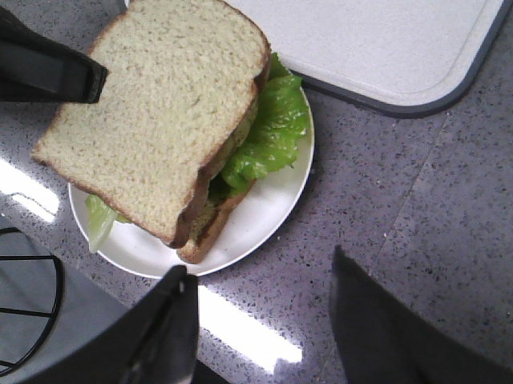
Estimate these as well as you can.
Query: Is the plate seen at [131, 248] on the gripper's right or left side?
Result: Left, I think.
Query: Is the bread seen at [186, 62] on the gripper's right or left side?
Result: Left, I think.
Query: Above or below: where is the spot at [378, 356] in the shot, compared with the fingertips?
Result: The spot at [378, 356] appears below the fingertips in the shot.
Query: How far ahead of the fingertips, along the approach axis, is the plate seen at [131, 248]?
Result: 14.6 cm forward.
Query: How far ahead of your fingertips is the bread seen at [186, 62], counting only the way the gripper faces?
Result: That'd be 15.0 cm.
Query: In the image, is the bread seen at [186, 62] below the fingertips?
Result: No.
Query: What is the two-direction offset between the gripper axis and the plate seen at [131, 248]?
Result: Move 9.1 cm left and 7.0 cm down.
